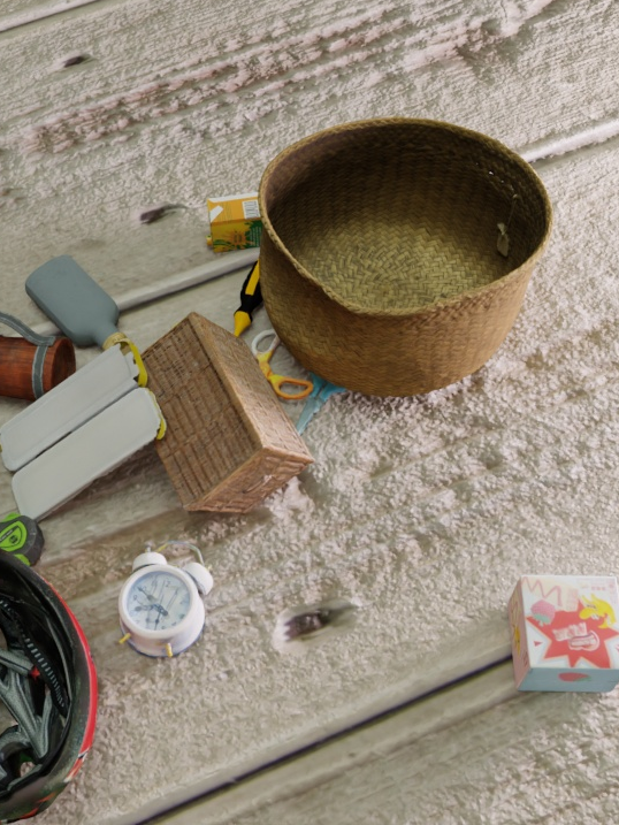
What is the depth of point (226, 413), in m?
1.080
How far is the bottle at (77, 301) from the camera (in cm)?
128.5
